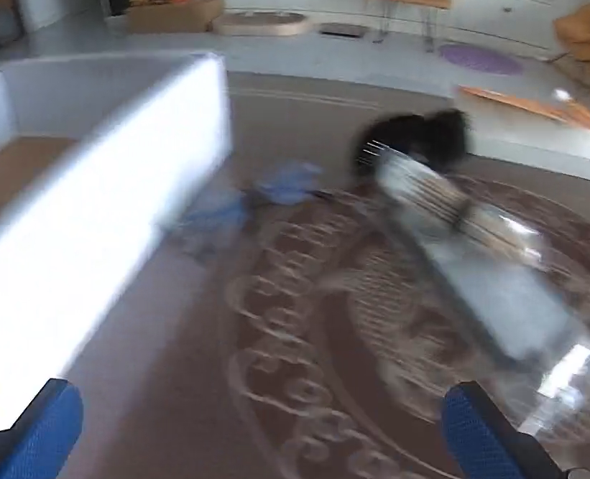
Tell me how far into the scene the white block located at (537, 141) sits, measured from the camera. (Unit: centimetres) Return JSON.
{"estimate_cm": 38.5}
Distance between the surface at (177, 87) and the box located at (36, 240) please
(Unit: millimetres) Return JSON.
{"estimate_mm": 155}
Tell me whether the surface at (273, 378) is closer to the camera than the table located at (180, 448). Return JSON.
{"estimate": false}
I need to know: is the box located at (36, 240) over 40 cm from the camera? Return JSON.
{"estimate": false}
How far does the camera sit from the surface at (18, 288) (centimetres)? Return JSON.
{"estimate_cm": 18.4}
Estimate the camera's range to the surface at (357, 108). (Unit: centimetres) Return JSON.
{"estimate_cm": 46.7}
